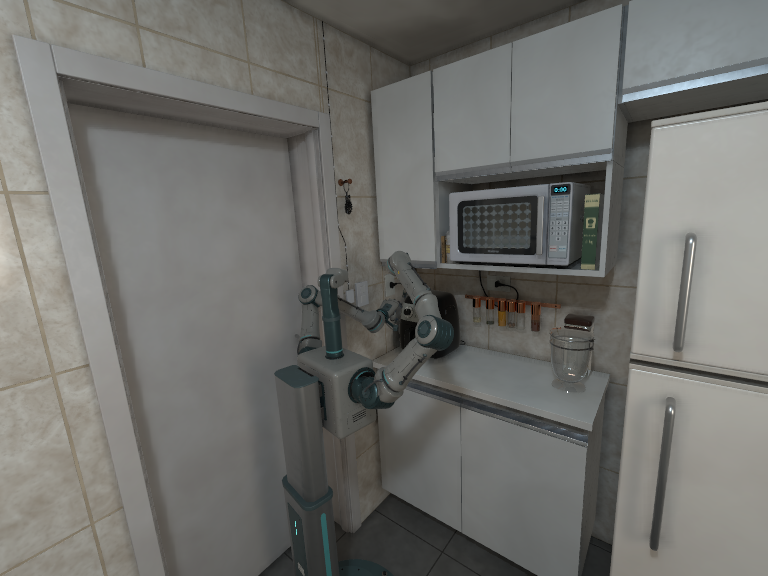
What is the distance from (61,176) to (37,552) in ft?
3.21

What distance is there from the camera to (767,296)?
689mm

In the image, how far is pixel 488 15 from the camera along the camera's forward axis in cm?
151.0

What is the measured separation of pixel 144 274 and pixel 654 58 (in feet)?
5.87

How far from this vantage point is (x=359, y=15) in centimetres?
145.8

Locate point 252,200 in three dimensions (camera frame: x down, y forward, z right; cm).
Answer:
(-38.1, 152.5, -57.3)

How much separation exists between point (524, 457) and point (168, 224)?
1682 mm

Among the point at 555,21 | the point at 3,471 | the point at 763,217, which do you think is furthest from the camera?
the point at 555,21

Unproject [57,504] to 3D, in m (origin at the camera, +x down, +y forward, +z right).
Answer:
(0.581, 0.940, -0.876)

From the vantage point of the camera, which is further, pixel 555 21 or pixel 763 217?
pixel 555 21

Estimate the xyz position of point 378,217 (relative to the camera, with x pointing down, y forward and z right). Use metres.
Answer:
(-0.369, 1.834, -0.029)

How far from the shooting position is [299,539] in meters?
1.24

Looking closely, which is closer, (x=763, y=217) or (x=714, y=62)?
(x=763, y=217)

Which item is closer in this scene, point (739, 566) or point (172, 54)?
point (739, 566)

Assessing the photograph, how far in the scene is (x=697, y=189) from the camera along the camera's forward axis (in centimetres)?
72.3

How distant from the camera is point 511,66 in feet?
4.30

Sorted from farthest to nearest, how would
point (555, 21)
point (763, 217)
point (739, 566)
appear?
point (555, 21) > point (739, 566) > point (763, 217)

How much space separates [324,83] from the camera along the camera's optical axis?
1518mm

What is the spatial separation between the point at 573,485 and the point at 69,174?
193.1 centimetres

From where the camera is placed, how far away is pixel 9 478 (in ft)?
2.84

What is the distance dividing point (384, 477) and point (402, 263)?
1463 millimetres

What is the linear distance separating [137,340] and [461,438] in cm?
140.8

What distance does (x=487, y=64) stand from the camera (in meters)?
1.36
